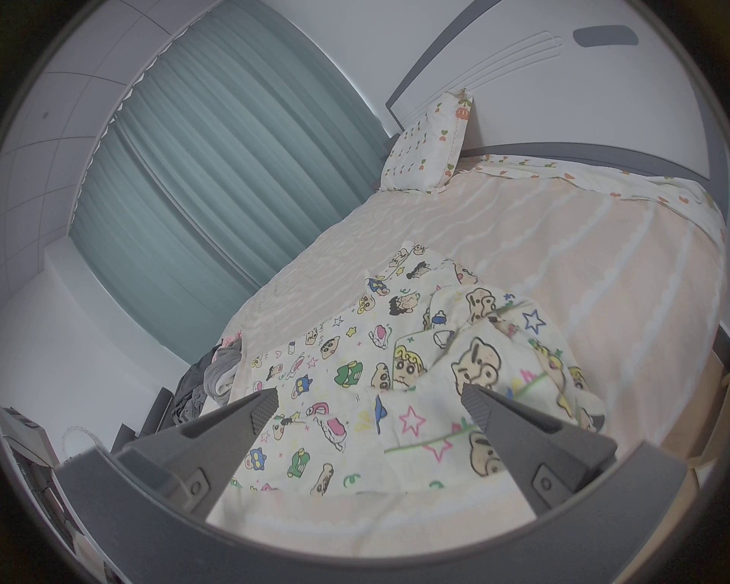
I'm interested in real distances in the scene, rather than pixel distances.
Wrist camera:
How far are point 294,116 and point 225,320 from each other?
Approximately 1936 mm.
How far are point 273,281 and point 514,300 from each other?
Approximately 1345 mm.
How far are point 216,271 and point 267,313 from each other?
Approximately 1170 mm.
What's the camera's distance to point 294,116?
Approximately 1118 mm.
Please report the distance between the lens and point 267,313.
Approximately 819 mm.
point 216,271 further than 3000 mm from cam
No.
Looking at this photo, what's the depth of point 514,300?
Approximately 178 mm.
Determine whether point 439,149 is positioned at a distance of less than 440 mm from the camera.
No.
